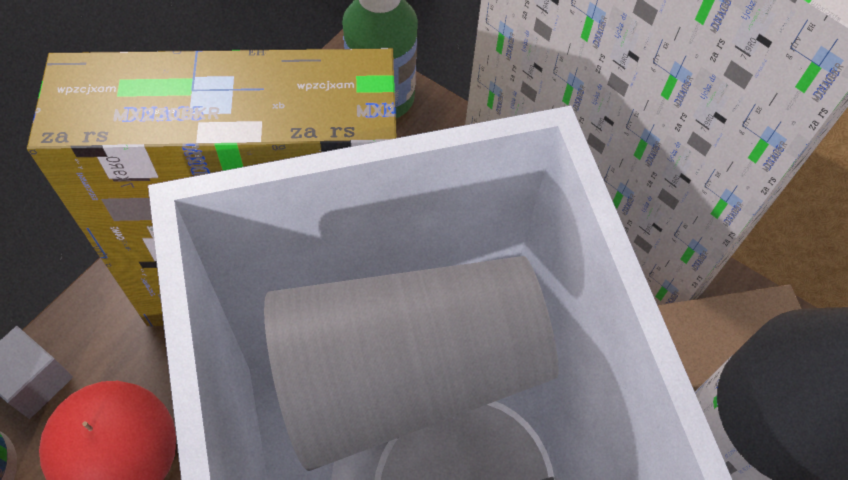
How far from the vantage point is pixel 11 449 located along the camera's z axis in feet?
1.68

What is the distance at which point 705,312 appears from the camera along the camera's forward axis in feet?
1.66

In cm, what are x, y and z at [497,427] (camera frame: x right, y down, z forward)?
(3.9, 9.8, 42.6)

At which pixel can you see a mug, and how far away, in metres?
(456, 451), 0.474 metres

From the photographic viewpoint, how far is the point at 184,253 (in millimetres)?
356

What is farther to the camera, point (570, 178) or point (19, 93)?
point (19, 93)

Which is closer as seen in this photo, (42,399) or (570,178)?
(570,178)

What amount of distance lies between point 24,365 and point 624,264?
0.38 metres

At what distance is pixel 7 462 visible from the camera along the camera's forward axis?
50.2 cm

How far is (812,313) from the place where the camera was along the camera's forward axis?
354mm

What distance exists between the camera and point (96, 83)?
397mm

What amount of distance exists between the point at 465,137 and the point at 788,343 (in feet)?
0.55

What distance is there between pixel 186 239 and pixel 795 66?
27.9cm

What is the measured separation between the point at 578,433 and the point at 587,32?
22.0 cm

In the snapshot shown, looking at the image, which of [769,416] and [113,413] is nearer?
[769,416]

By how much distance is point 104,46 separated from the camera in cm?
188.6

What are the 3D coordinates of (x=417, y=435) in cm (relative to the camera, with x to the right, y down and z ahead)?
(-0.4, 11.3, 46.9)

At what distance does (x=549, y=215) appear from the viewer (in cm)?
42.6
